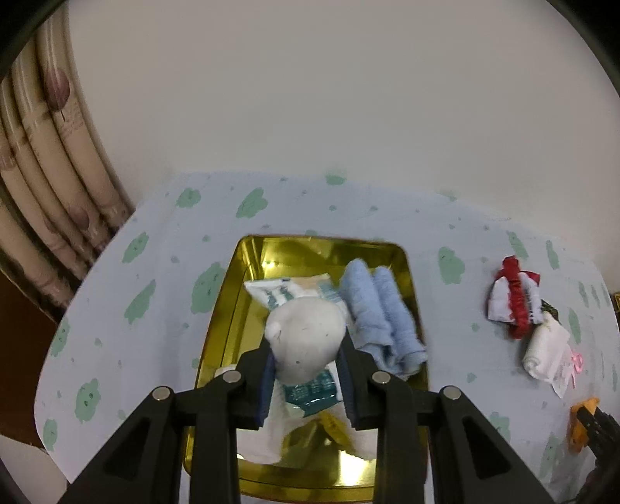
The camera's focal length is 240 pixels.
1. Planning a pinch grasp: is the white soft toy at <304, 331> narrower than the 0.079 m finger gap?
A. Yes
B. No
A
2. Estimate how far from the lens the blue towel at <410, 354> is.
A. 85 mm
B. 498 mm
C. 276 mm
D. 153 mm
D
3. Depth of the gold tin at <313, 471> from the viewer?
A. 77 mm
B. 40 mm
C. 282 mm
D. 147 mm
D
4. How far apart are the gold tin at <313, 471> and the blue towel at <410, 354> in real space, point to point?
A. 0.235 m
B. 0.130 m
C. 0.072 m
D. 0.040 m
B
